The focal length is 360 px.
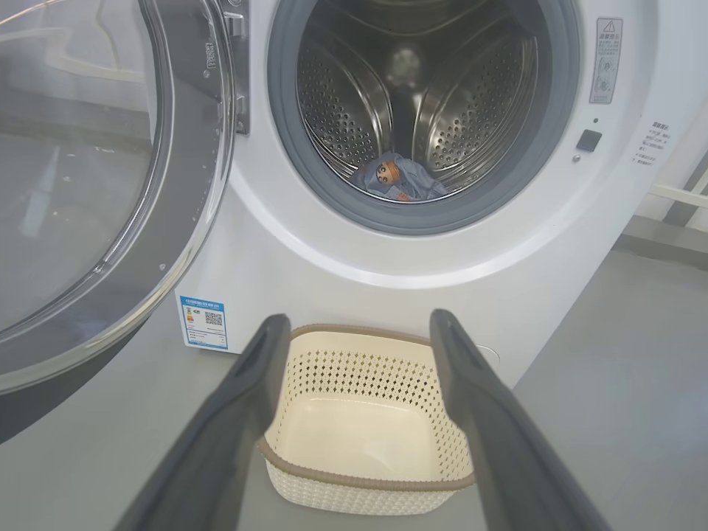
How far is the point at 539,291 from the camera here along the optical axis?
18.99 inches

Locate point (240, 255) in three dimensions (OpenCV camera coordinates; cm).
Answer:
(-14.9, -1.3, 48.0)

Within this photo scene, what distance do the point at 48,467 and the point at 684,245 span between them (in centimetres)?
167.2

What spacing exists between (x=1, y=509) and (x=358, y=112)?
2.417 feet

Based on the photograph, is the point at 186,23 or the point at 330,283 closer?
the point at 186,23

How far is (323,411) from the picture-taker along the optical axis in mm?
567

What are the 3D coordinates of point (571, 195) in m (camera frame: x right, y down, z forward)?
(0.261, -0.084, 0.417)

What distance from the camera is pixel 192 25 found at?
0.843ft

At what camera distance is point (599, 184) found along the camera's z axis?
0.397 metres

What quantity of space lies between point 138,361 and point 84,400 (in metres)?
0.086

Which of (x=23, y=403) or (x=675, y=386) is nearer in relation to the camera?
(x=23, y=403)

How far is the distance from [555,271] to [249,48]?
44.4 cm

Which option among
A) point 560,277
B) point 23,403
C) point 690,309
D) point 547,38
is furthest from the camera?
point 690,309

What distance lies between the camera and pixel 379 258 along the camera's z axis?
49.0 centimetres

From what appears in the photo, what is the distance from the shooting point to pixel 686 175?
113.8 cm

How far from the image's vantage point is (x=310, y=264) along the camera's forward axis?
1.572ft

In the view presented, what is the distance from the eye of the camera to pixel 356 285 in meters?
0.497

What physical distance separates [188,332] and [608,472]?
27.30 inches

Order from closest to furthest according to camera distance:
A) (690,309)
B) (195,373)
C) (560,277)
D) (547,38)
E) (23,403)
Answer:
(23,403) → (547,38) → (560,277) → (195,373) → (690,309)

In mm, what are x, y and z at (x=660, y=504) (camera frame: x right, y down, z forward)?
(459, 360, 503)

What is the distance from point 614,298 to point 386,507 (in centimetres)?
90.1

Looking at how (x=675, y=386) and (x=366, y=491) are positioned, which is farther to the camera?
(x=675, y=386)

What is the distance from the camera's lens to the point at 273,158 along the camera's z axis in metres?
0.414
